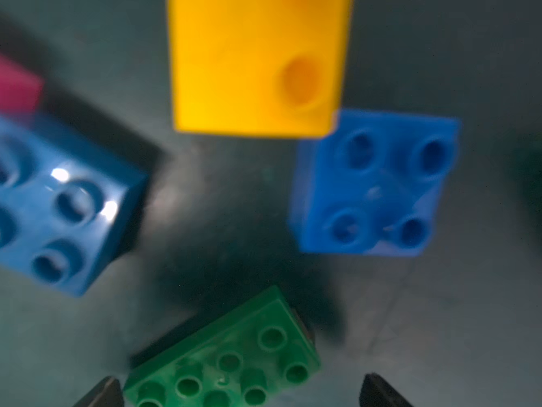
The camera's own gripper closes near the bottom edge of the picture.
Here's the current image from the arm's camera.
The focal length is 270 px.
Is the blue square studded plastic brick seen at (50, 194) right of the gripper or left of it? left
